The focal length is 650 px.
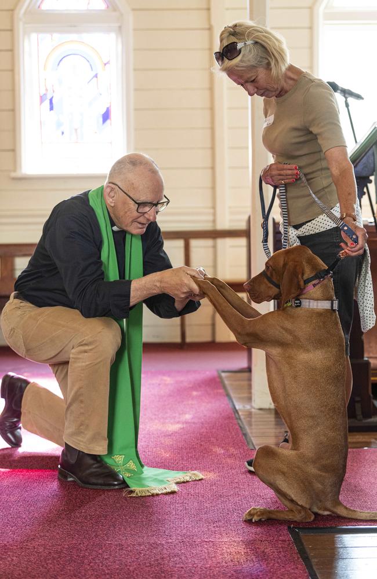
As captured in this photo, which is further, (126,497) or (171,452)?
(171,452)

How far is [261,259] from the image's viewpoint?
3578mm

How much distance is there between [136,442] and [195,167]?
399 cm

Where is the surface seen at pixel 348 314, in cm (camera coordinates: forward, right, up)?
(240, 59, -9)

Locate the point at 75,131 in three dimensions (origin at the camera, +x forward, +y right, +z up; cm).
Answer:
(619, -107, 150)

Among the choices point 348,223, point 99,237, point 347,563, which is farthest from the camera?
point 99,237

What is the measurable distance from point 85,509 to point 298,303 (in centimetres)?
97

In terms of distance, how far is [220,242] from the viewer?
6.04 metres

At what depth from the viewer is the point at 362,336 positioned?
3285 mm

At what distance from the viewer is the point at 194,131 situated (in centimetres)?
607

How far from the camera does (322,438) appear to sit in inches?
78.9

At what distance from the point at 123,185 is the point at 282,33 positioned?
4.26 metres

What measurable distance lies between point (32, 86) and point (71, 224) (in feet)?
13.7

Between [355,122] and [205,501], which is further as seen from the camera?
[355,122]

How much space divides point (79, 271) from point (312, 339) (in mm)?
857

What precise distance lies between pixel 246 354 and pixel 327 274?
10.7ft

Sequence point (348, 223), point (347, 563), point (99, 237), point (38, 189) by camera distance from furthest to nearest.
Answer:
point (38, 189) → point (99, 237) → point (348, 223) → point (347, 563)

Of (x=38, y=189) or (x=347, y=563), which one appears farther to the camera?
(x=38, y=189)

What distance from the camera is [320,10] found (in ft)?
19.5

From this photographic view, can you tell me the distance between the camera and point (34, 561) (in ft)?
5.78

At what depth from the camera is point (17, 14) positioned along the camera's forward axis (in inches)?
232

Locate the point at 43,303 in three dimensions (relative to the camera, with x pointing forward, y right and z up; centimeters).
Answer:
(257, -57, -5)

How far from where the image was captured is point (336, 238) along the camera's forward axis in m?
2.33
